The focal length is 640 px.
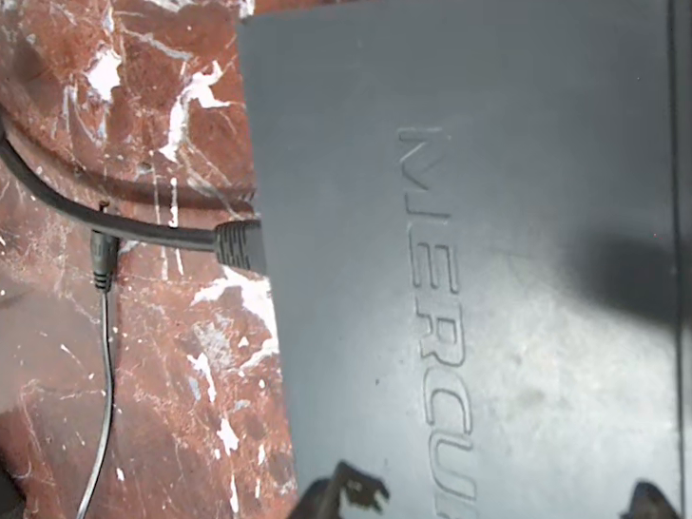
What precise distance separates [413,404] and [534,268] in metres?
0.045

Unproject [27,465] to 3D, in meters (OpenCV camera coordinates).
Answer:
(-0.148, 0.088, 0.371)

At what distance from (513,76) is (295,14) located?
54 millimetres

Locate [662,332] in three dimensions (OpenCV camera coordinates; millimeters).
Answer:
(53, 12, 103)

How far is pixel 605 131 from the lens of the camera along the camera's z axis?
0.324 feet

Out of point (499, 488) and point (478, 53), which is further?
point (499, 488)

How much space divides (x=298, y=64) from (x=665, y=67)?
79 mm

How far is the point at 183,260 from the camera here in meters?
0.236

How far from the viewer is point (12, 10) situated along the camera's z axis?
0.868 ft

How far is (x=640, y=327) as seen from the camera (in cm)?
10.6

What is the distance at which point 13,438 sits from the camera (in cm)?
37.4

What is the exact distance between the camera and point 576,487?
125 mm

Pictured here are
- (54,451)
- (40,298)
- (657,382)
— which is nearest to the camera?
(657,382)

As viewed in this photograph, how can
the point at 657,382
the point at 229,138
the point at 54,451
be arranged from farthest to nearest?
the point at 54,451, the point at 229,138, the point at 657,382

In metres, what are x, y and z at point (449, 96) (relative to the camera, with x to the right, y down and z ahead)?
(0.019, -0.028, 0.117)

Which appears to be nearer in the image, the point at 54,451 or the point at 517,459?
the point at 517,459

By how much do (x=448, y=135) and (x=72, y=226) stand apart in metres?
0.202

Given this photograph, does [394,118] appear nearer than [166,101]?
Yes

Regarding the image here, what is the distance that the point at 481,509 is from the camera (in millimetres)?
143

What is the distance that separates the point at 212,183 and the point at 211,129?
1.7 cm

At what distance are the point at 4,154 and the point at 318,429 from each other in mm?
183

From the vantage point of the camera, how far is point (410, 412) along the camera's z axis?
148 millimetres

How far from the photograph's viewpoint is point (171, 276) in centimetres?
24.4
